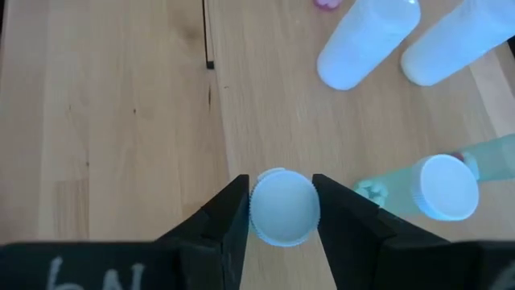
| the white cap near column 444, row 182-the bottle near column 380, row 21 closer to camera | the white cap |
| width of the white cap near column 444, row 182 | 26 millimeters |
